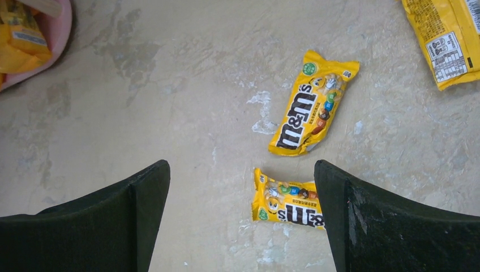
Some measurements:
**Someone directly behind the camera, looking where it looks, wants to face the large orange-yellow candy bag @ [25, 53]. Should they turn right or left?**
Left

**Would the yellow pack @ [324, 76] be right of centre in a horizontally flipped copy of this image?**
No

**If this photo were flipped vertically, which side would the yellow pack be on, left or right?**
Right

